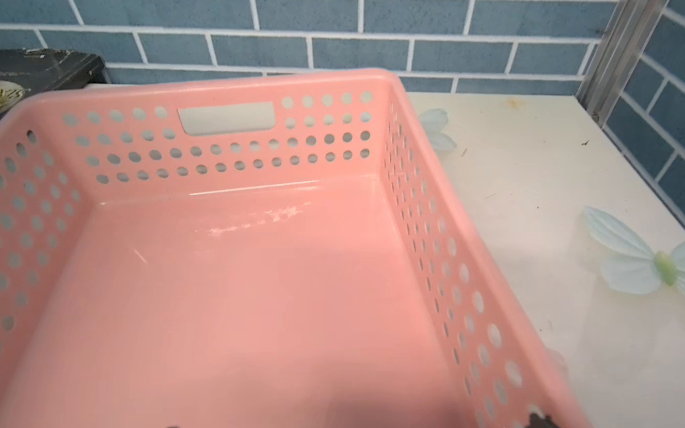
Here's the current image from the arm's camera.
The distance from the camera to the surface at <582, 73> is 45 cm.
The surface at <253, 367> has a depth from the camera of 19 cm.
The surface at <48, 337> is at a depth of 21 cm.
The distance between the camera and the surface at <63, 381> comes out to 19 cm.
